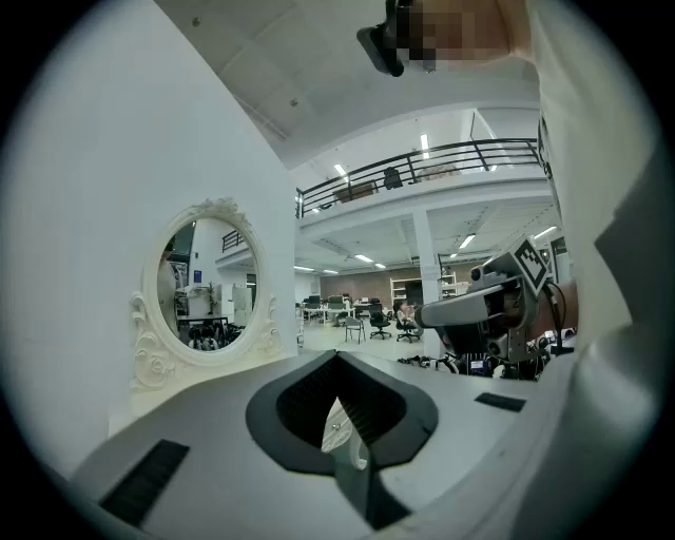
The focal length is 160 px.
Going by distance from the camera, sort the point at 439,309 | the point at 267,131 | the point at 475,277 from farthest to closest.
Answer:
the point at 267,131 → the point at 475,277 → the point at 439,309

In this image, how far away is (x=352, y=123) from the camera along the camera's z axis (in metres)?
3.166

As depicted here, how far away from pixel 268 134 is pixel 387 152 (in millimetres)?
3368

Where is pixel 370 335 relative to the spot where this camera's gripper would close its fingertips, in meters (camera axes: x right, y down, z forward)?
(0.947, 1.878, 4.300)

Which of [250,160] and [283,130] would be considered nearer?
[250,160]

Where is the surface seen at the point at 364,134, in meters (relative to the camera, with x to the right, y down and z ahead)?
(0.678, -3.498, 3.343)

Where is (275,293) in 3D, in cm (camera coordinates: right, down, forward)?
(-34.2, 13.1, 83.7)

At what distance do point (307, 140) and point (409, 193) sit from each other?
10.623 feet

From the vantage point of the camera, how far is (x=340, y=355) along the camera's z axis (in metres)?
0.100

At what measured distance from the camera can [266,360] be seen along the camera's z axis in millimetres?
708

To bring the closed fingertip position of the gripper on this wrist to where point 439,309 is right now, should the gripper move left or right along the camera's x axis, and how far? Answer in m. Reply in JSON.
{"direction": "right", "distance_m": 0.101}

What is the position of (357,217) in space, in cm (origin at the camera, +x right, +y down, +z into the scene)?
(36.1, -99.6, 292.9)

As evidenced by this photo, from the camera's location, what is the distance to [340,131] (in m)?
3.351

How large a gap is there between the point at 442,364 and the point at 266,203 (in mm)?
2115

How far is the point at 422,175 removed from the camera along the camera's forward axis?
251.4cm

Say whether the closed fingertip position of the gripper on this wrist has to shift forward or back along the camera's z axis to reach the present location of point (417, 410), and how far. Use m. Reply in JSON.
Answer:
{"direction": "back", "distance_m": 0.068}

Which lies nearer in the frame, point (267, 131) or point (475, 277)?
point (475, 277)

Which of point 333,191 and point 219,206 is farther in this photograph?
point 333,191

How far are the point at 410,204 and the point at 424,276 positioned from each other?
125.0cm

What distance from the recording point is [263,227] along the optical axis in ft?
2.639

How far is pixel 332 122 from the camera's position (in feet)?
10.493

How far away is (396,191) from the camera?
8.386 feet

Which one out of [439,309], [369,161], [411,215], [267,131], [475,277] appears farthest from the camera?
[369,161]

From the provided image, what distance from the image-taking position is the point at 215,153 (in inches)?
21.71

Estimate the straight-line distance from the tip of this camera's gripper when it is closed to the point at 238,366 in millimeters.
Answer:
746

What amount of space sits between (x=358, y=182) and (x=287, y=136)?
253.1 centimetres

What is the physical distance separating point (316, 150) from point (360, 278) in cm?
426.6
